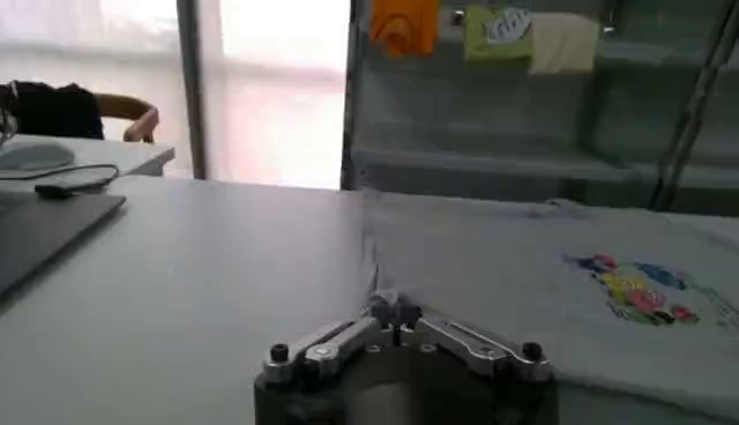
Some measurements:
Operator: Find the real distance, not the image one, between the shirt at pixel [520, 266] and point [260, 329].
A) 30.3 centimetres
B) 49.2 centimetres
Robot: A
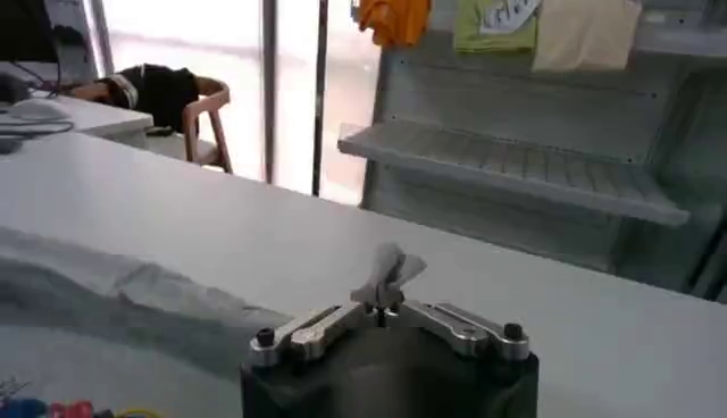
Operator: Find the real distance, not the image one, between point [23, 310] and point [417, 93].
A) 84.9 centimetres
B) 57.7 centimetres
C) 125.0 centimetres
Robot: C
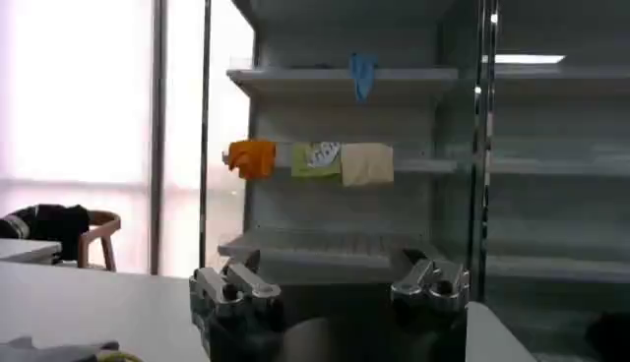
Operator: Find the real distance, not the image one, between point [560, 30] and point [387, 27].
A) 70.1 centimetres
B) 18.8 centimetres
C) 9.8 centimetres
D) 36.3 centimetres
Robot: A
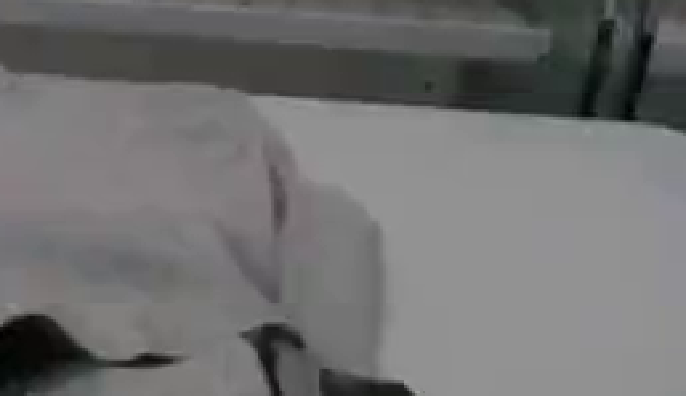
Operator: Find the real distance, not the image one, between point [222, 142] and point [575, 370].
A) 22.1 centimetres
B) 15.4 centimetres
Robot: A
